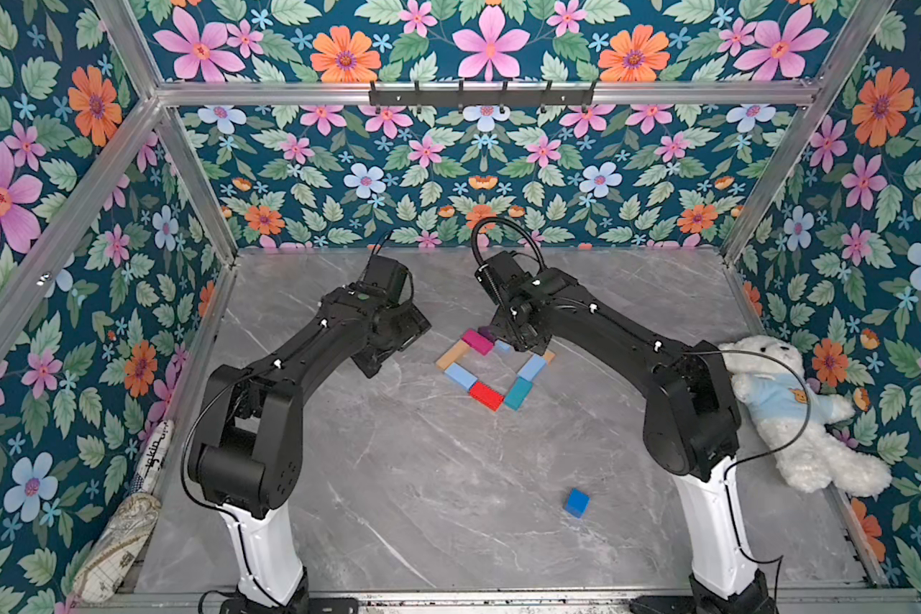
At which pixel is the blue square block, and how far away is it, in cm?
(576, 504), 85.1 cm
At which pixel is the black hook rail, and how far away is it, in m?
(505, 96), 0.934 m
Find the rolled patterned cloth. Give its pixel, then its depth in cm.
(109, 565), 77.9 cm
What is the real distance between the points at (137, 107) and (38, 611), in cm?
78.6
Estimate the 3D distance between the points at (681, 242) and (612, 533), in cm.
71.8
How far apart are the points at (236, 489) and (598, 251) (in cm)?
96.7
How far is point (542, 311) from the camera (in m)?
0.690
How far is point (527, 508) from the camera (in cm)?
86.4
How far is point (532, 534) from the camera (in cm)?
83.7
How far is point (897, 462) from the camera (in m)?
0.821
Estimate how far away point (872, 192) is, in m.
0.859
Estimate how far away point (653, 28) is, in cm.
87.4
